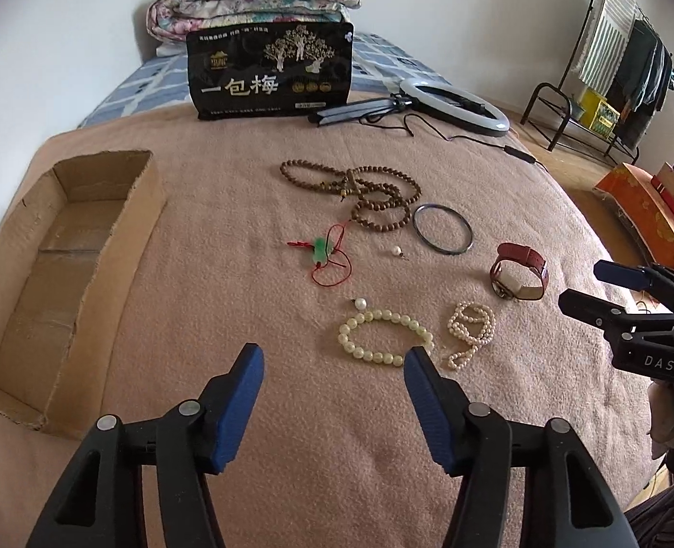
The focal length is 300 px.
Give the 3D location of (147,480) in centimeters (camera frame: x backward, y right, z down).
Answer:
(-13.2, -12.7, 13.9)

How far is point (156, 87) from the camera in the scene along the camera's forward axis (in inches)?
20.04

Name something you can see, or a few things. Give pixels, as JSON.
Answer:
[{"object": "brown wooden bead necklace", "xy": [354, 191]}, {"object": "small pearl strand", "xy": [472, 330]}, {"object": "empty cardboard box", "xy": [66, 270]}, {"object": "ring light", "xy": [455, 105]}, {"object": "dark bangle", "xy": [443, 227]}, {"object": "red-strap watch", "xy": [520, 270]}]

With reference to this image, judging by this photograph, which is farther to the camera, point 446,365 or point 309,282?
point 309,282

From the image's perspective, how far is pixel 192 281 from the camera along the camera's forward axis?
0.223m

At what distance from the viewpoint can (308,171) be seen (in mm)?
321

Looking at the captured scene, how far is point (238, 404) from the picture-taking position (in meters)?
0.083

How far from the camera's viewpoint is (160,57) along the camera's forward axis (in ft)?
2.300

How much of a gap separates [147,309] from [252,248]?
0.105 m

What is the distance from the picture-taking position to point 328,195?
300mm

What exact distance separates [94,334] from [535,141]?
6.736ft

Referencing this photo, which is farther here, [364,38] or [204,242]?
[364,38]

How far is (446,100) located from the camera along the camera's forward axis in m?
0.592

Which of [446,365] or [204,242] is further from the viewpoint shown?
[204,242]

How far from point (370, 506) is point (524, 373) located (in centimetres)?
16.8

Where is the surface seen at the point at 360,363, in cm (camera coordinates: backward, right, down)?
(-20.5, 1.7, 6.3)

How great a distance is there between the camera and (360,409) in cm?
18.4

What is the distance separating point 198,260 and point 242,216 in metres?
0.062
